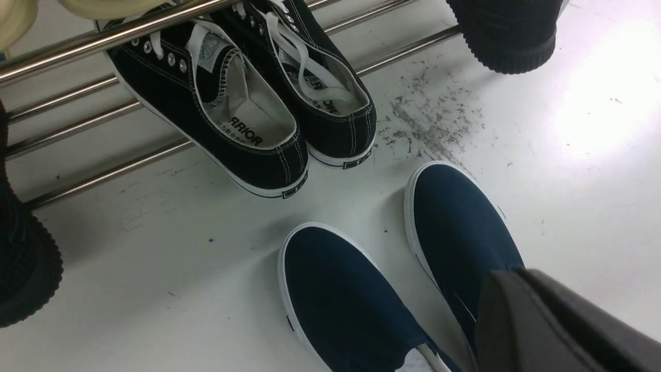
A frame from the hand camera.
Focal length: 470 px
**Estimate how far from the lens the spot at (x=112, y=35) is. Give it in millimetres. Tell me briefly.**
Along the camera's viewing axis, the spot at (x=112, y=35) is 318 millimetres out.

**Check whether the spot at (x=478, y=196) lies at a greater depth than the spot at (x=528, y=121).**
no

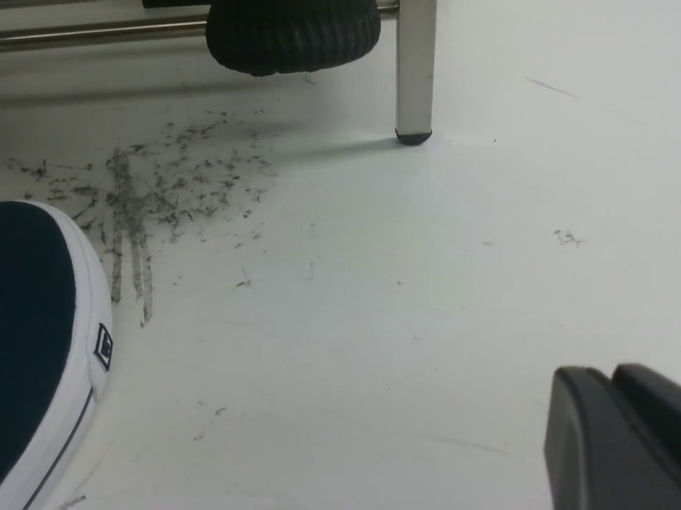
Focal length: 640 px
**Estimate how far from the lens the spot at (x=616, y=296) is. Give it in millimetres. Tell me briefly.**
Along the camera's viewing axis, the spot at (x=616, y=296) is 296 millimetres out.

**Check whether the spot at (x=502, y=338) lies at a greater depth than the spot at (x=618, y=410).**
yes

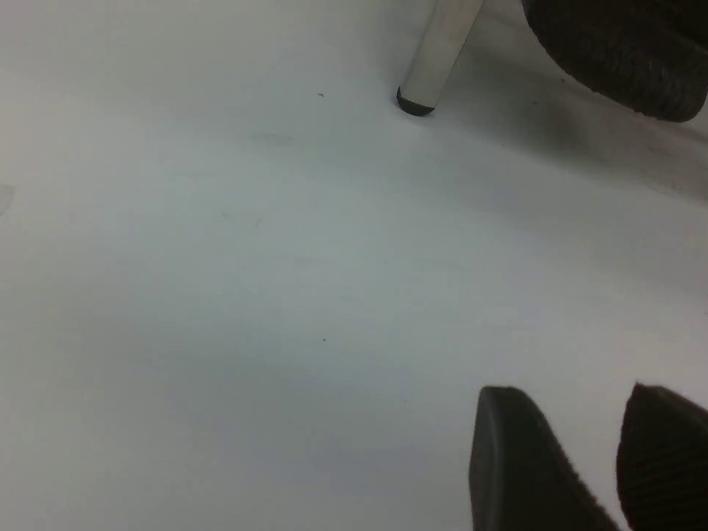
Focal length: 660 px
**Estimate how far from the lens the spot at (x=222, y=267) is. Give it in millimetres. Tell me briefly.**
Along the camera's viewing axis, the spot at (x=222, y=267) is 245 millimetres out.

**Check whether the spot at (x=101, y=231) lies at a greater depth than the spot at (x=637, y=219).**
no

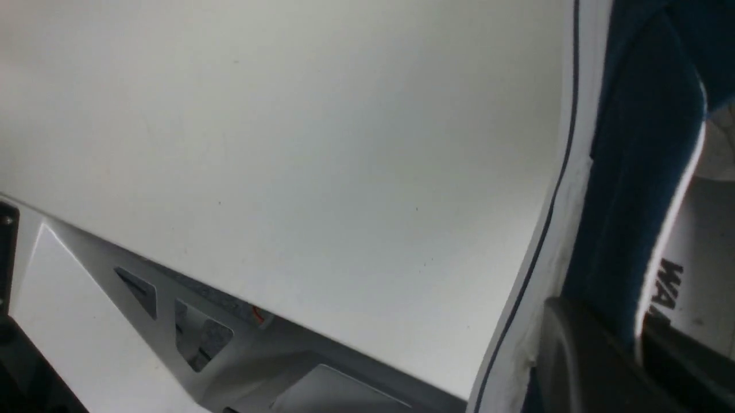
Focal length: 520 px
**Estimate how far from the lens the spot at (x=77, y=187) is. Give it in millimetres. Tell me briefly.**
Along the camera's viewing axis, the spot at (x=77, y=187) is 402 millimetres out.

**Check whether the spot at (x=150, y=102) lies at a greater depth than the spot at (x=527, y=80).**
yes

